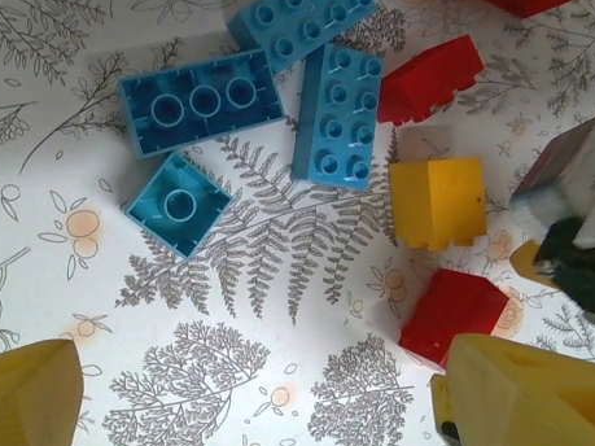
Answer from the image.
<question>Let's figure out how wide the yellow brick at [438, 205] is. Report lengths in m. Number only.</question>
<answer>0.042</answer>
<question>Give me the range from the camera to the yellow brick at [438, 205]. Report lengths in m. Number only.</question>
<answer>0.233</answer>
<question>Estimate how far from the lens the red lego at [462, 302] is. Report lengths in m. Number only.</question>
<answer>0.240</answer>
<question>Need depth of the blue brick at [320, 4] from the camera. Report lengths in m. Number only.</question>
<answer>0.229</answer>
